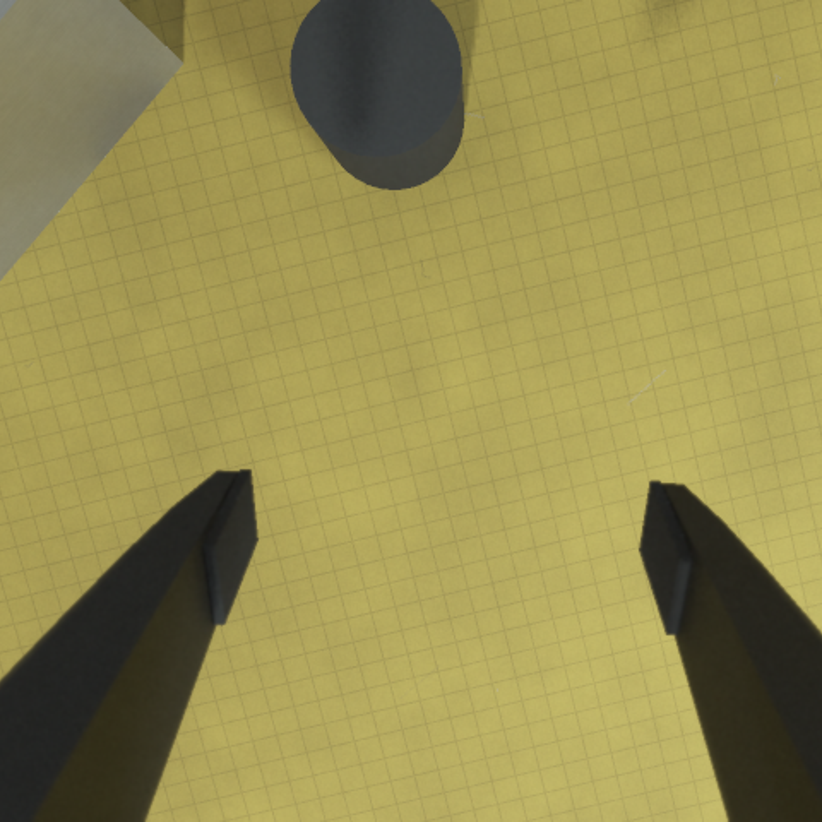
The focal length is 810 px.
So if I just push forward from here, do I pass within 3 cm of the cylinder at column 381, row 88? Answer yes or no.
=> No.
Find the left/right offset of the spot at column 793, row 48 relative to the tips of the gripper.
=> Right: 10.3 cm.
Approach-axis distance from fingertips to the cylinder at column 381, row 88, please.
=> 10.7 cm.
Tell me the along-axis distance from the gripper's tips to the spot at column 793, row 48.
=> 15.6 cm.
In the wrist camera's image, what's the vertical gap between the spot at column 793, row 48 and the gripper's pointing direction?
=> Up: 6.4 cm.
